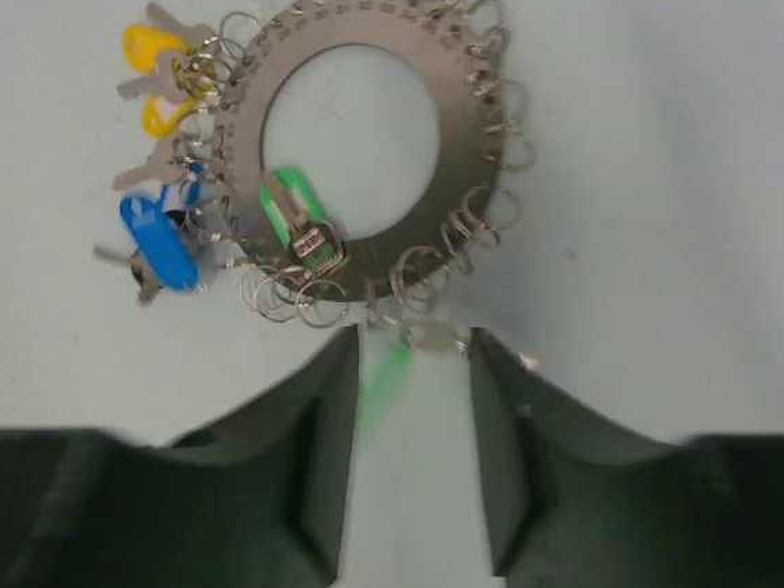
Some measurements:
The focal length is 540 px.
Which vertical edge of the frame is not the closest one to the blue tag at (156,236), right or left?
Right.
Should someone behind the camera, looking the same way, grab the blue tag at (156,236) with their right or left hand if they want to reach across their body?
Right.
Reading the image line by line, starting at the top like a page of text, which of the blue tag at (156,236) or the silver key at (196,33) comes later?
The blue tag.
